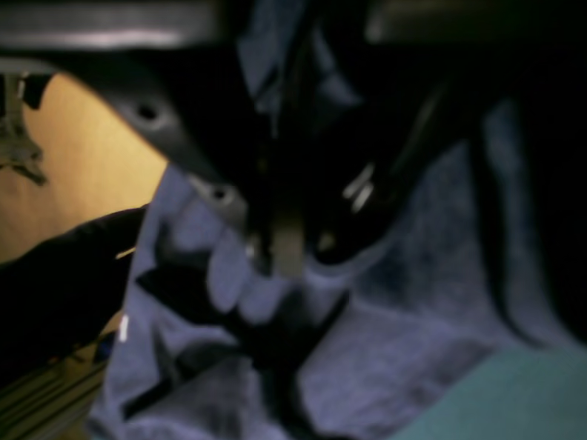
[request] Work out how far the surface at (8, 266) is from the camera's viewpoint.
[reply] 0.89 m, roughly.
[request] How big is the depth gap between the surface at (30, 179) and the surface at (40, 87)?
[reply] 0.33 m.
[request] whats closer to the camera the surface at (58, 90) or the surface at (116, 392)
[reply] Pretty sure it's the surface at (116, 392).
[request] I'm checking: the surface at (66, 218) further than 4 m from the camera? (yes/no)
[reply] No.
[request] The surface at (0, 390) — depth?
[reply] 0.81 m or so.
[request] Let me check the distance from the surface at (40, 87) to the surface at (30, 179).
[reply] Roughly 0.57 m.
